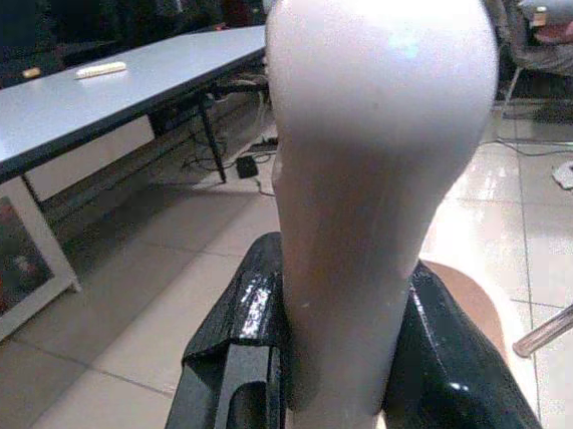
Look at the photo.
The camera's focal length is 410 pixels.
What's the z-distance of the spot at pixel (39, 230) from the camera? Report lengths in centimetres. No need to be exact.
Approx. 126cm

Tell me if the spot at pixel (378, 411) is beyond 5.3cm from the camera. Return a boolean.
True

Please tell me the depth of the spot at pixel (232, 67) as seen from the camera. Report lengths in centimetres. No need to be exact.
Approx. 94cm

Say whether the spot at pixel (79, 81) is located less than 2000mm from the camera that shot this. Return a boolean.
True

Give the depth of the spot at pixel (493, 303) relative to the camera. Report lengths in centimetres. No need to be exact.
Approx. 41cm

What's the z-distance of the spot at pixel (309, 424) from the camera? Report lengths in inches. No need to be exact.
Approx. 3in

